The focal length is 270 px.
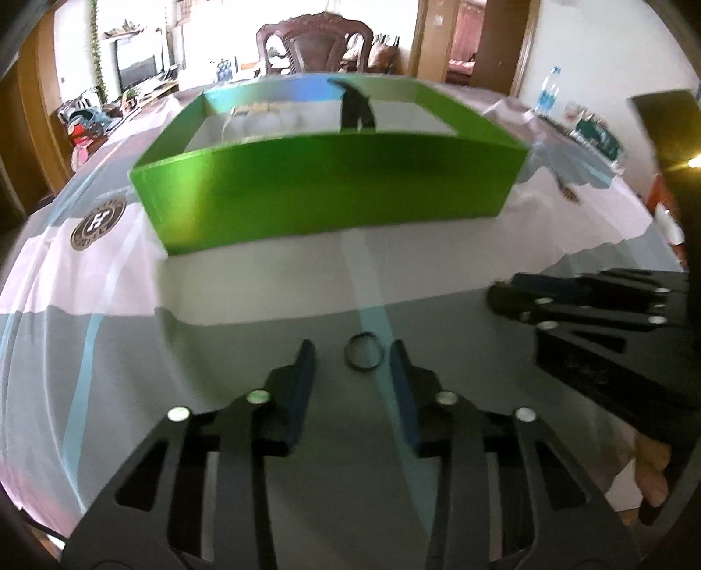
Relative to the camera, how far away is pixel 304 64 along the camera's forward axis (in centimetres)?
79.5

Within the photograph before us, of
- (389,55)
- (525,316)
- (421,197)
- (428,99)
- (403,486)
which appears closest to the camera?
(403,486)

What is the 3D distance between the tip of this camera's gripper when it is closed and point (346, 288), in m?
0.040

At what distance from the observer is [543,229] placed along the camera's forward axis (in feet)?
0.700

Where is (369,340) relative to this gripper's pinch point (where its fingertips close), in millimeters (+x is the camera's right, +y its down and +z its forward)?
(10, -2, 9)

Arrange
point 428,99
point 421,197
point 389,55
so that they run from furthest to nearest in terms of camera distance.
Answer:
point 389,55 → point 428,99 → point 421,197

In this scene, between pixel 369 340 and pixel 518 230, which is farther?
pixel 518 230

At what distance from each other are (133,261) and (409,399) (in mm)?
211

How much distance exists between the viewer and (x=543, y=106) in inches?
26.01

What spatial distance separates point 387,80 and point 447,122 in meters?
0.100

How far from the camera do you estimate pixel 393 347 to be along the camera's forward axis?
0.118 meters

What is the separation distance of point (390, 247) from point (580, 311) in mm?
127

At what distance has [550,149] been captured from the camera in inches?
15.40

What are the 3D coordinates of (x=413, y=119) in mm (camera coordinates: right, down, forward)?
(86, -216, 317)

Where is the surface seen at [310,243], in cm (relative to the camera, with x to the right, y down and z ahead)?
(-2.7, -2.3, 17.9)

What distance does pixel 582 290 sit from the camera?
0.111m

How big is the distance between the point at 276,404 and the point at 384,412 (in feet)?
0.206

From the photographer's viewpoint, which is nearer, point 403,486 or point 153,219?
point 403,486

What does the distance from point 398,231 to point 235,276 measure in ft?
0.384

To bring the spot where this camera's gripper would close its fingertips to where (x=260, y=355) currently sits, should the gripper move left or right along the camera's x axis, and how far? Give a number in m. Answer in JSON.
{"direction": "left", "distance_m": 0.046}

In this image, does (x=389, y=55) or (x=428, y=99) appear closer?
(x=428, y=99)

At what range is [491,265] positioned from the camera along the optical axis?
0.589 feet

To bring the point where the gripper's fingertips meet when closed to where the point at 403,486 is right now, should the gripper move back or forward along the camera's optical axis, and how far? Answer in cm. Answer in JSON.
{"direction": "back", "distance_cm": 3.8}

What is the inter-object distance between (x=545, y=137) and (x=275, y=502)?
0.717 m

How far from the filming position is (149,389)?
106 mm

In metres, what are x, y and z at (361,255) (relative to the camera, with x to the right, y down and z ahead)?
(0.007, -0.014, 0.176)

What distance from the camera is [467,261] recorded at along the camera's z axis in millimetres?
180
